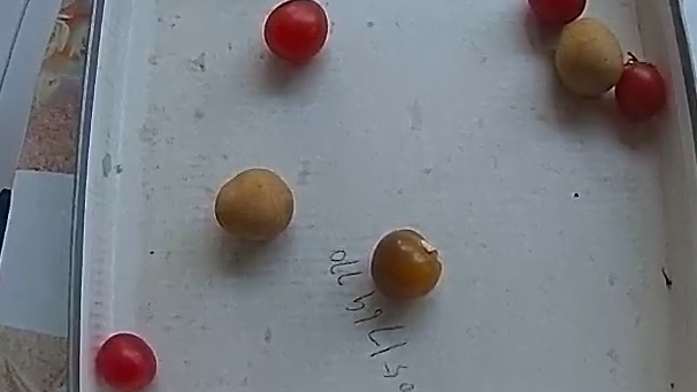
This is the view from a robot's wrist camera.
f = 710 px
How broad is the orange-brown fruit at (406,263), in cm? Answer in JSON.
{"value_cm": 2.2}
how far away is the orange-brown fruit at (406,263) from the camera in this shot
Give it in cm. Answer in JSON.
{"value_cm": 22.4}
